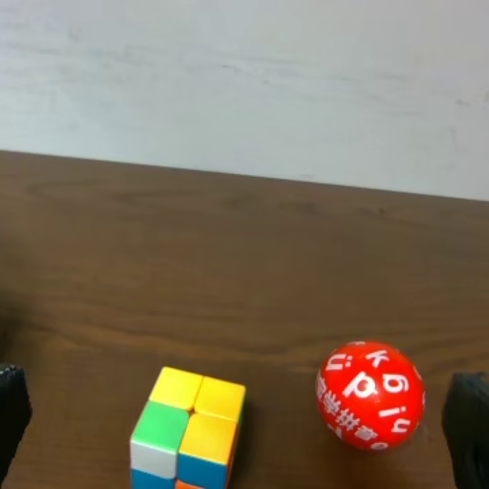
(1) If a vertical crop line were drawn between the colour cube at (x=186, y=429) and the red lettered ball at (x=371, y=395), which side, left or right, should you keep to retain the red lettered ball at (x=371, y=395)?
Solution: Right.
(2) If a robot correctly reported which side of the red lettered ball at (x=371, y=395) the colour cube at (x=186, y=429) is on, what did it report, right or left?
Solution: Left.
